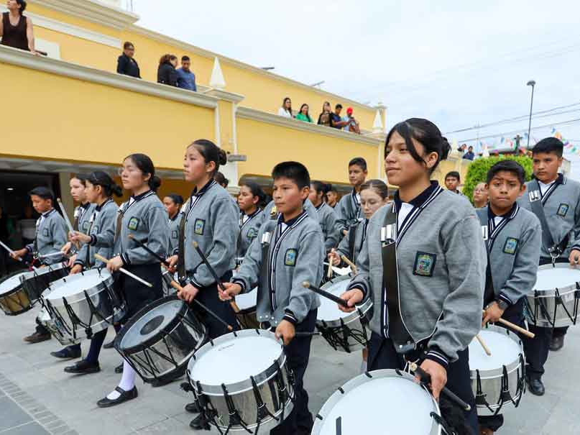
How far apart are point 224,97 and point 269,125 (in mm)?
1857

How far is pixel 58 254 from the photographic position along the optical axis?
198 inches

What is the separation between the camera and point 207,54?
13083mm

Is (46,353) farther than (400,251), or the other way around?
(46,353)

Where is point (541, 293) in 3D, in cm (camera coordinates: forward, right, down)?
(304, 218, 66)

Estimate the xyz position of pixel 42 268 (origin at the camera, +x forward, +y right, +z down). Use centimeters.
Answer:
(462, -316, 65)

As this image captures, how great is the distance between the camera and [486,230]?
2.89m

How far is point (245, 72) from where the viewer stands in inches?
556

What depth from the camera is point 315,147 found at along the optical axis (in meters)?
12.6

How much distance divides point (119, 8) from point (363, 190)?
10135 millimetres

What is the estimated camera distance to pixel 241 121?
33.9 ft

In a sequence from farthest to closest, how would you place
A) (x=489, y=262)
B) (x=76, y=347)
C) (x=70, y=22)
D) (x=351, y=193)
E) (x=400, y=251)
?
(x=70, y=22) → (x=351, y=193) → (x=76, y=347) → (x=489, y=262) → (x=400, y=251)

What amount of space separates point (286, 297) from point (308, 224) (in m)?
0.55

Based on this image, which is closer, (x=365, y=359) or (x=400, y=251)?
(x=400, y=251)

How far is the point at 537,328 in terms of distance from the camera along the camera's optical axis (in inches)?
128

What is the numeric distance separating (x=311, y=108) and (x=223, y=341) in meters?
15.8

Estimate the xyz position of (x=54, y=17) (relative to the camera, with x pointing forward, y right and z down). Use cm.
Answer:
(928, -606, -515)

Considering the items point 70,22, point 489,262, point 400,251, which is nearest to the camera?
point 400,251

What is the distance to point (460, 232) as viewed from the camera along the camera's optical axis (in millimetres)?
1534

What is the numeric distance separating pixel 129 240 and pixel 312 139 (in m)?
9.79

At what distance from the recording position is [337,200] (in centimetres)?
770

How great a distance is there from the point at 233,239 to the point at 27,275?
128 inches

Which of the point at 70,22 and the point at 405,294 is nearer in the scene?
the point at 405,294
